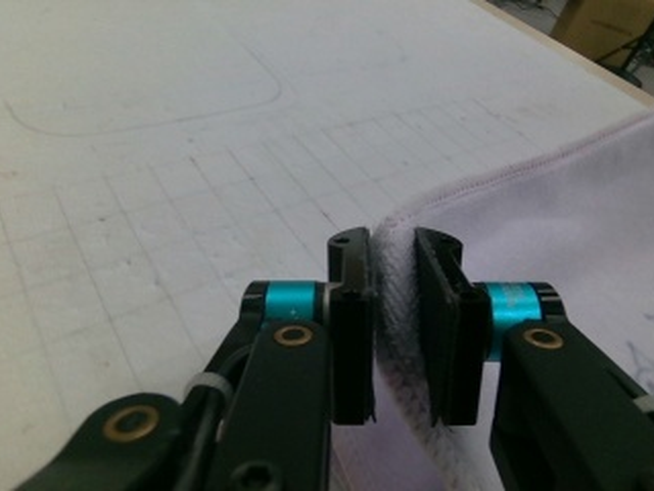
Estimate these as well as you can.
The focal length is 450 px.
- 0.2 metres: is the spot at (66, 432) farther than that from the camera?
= No
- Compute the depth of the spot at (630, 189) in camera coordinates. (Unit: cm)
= 20.9
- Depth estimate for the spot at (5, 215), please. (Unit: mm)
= 173
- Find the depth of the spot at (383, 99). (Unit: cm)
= 29.9
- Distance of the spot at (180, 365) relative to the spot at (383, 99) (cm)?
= 22.3
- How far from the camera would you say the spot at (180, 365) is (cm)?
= 14.6
